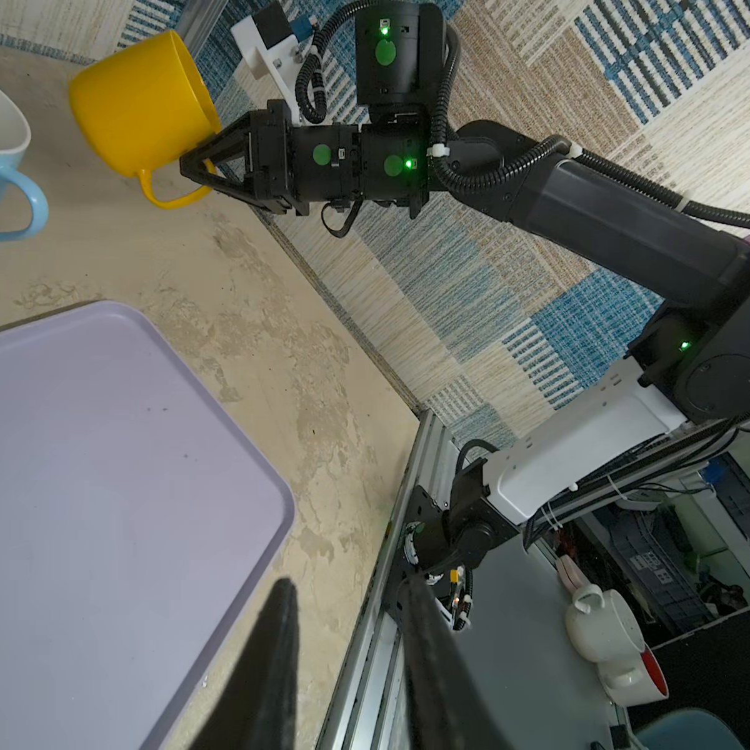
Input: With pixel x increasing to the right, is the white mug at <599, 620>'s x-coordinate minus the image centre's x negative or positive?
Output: positive
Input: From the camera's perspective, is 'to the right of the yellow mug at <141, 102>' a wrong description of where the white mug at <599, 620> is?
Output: no
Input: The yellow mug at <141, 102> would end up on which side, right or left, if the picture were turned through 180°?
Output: right
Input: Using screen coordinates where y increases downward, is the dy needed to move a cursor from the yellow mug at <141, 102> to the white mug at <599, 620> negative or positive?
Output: positive
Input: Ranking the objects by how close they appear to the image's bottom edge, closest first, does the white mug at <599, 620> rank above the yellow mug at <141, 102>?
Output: yes
